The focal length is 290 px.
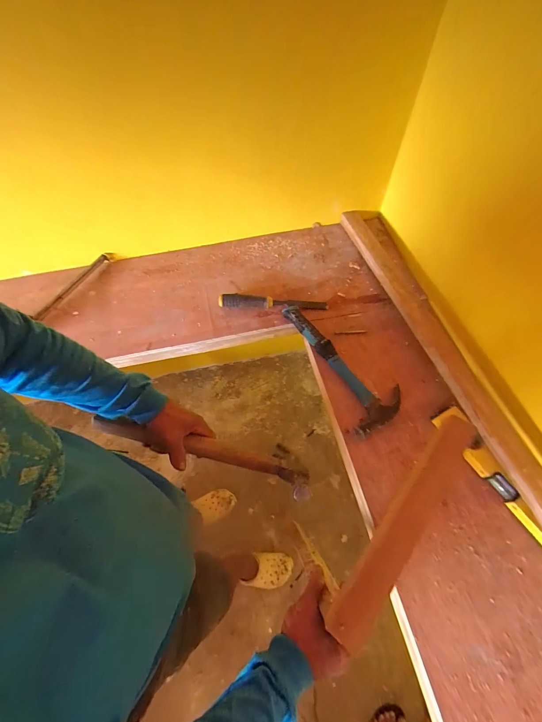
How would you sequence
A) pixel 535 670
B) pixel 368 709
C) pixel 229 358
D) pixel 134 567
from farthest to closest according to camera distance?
pixel 229 358 → pixel 368 709 → pixel 535 670 → pixel 134 567

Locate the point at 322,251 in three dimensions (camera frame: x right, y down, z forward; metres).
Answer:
(0.137, -0.294, 0.778)

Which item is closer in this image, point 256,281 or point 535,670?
point 535,670

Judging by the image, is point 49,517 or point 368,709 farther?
point 368,709

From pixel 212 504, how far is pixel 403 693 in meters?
0.811

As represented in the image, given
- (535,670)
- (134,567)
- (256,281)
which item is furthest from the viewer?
(256,281)

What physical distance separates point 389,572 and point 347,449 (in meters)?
0.232

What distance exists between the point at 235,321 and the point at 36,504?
0.509 meters

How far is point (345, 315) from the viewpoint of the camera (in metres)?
0.679

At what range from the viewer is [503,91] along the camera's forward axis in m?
0.500

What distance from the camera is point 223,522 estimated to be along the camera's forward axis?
1140mm

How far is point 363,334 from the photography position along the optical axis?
65.9 cm

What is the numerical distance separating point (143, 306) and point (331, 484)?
3.165 ft

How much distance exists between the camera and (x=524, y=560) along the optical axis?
452 mm

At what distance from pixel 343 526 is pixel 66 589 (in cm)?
111.1

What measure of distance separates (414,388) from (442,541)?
268mm

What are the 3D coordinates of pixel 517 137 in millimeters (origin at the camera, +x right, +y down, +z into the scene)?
(456, -413, 538)

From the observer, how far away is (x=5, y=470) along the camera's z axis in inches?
7.39

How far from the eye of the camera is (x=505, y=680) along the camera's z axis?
15.56 inches

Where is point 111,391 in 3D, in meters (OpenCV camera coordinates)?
(-0.222, 0.043, 0.405)

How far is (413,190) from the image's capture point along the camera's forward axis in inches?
28.80

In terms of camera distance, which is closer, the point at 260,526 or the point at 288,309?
the point at 288,309

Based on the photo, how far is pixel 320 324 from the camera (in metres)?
0.669
